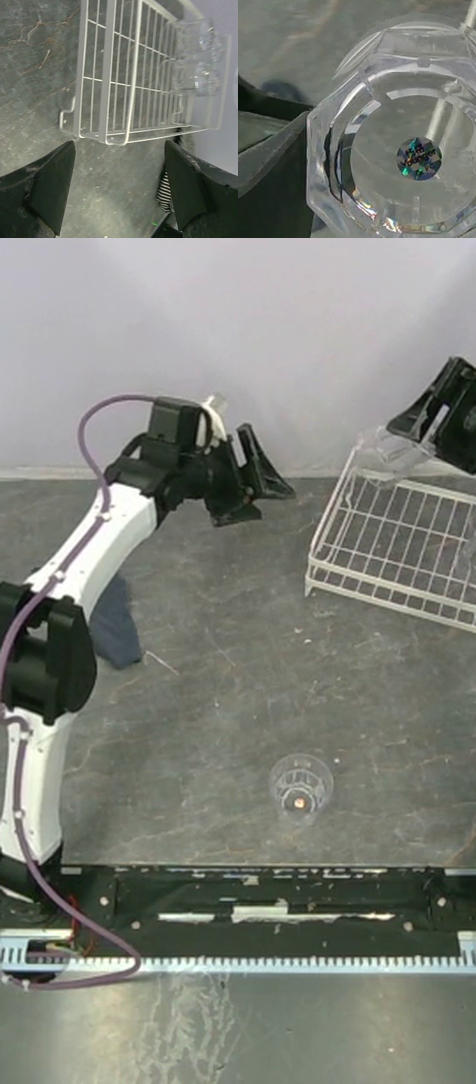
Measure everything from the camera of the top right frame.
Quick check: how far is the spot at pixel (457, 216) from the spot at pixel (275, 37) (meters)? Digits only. 0.643
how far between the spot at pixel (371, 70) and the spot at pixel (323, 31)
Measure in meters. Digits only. 0.537
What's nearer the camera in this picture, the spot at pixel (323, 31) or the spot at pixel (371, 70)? spot at pixel (371, 70)
